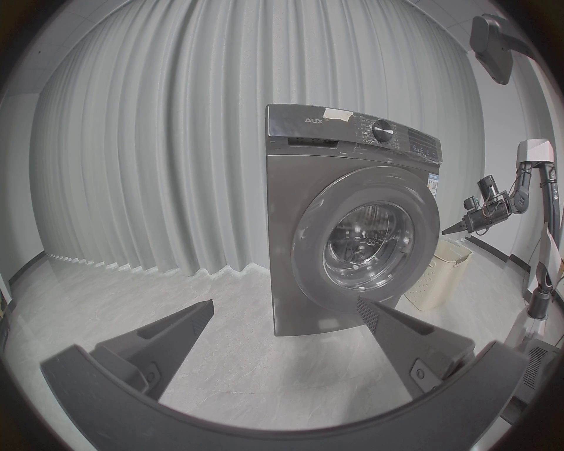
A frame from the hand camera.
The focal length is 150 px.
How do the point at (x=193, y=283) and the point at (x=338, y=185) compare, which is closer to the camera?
the point at (x=338, y=185)
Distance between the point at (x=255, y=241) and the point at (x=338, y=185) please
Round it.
roughly 75 cm
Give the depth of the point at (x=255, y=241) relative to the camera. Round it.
roughly 101 cm
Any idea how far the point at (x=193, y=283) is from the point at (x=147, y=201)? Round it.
roughly 62 cm
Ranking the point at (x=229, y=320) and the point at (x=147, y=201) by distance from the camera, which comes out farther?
the point at (x=147, y=201)
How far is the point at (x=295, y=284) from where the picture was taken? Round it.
roughly 47 cm
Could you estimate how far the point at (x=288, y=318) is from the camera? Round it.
roughly 53 cm
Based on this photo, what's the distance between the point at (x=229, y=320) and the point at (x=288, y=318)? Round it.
roughly 35 cm
